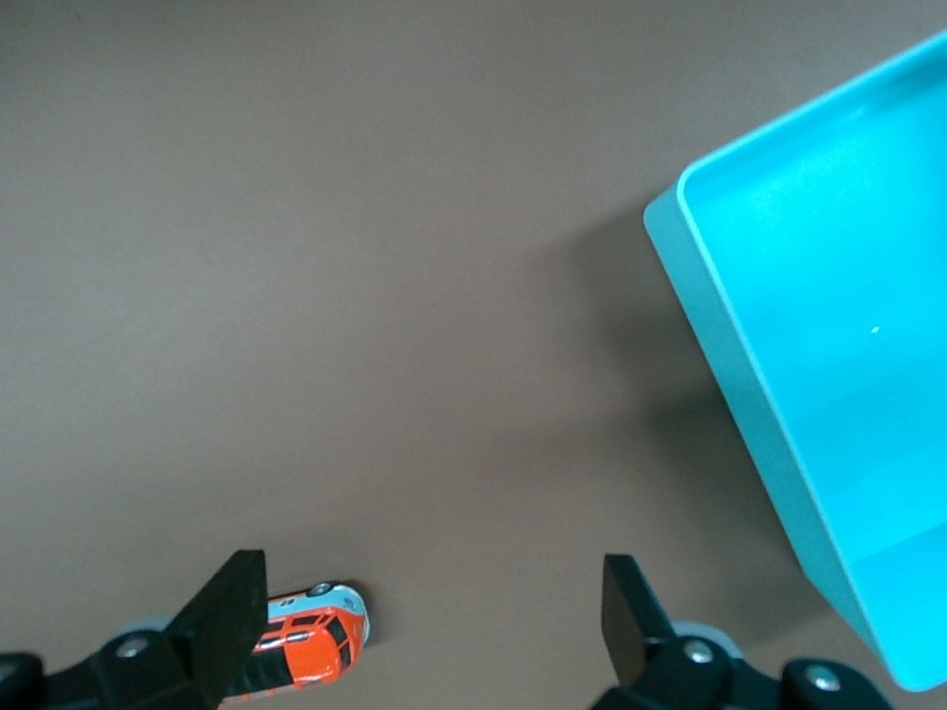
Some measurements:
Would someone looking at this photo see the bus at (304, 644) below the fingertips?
Yes.
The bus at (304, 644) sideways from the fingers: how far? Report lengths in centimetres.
9.9 centimetres left.
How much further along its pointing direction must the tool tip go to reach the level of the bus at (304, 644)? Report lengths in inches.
7.4 inches.
